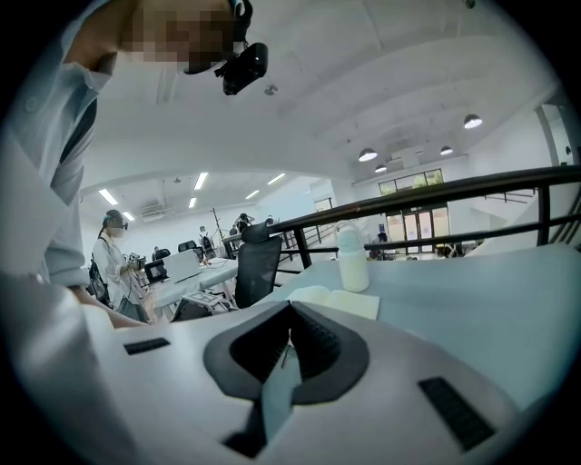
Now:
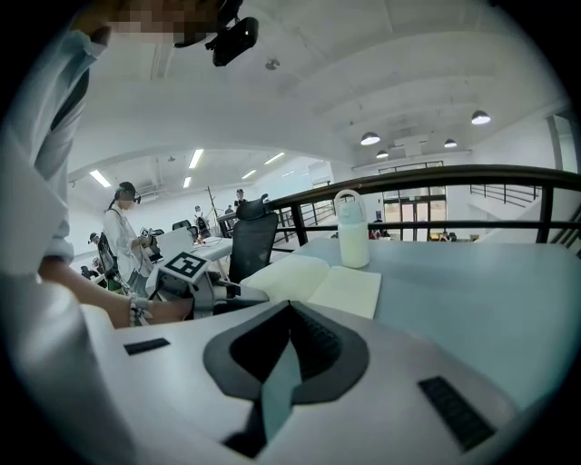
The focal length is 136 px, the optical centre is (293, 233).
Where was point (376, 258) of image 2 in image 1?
[375, 280]
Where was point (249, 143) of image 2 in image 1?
[251, 165]
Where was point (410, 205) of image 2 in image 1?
[413, 216]
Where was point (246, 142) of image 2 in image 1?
[249, 165]
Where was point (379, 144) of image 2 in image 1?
[376, 159]
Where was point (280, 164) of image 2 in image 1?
[282, 184]
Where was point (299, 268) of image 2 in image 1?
[302, 292]
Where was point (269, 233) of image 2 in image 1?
[273, 255]
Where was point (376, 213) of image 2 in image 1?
[379, 227]
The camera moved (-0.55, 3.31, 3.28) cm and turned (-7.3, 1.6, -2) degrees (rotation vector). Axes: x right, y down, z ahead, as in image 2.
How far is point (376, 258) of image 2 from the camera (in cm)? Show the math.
Same point in image 1: (375, 280)
Lens distortion: too large to triangulate
Depth by eye: about 38.7 cm
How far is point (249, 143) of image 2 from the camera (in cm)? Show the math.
Same point in image 1: (251, 165)
Lens distortion: too large to triangulate
Depth by eye: about 209.6 cm
